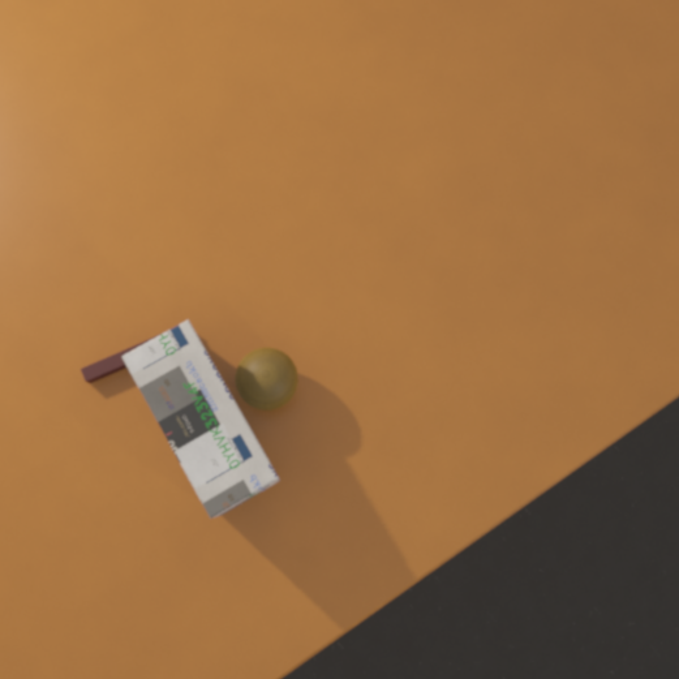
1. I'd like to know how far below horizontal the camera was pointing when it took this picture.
About 78°
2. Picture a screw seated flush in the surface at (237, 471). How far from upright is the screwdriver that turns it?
About 0°
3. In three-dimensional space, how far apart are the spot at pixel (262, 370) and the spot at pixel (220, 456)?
About 63 mm
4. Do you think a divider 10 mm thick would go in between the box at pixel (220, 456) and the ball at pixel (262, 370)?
No
